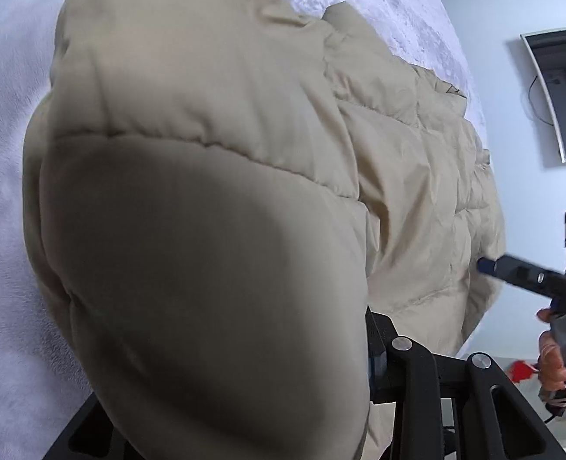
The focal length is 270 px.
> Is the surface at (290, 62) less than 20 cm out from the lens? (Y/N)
Y
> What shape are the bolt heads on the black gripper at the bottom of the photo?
The bolt heads are round.
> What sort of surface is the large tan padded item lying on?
A pale, whitish-grey surface
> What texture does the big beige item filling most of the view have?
It is puffy and quilted, with stitched seams dividing it into padded sections.
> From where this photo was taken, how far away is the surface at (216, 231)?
6.5 cm, roughly.
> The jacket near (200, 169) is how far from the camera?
Roughly 6.7 cm.
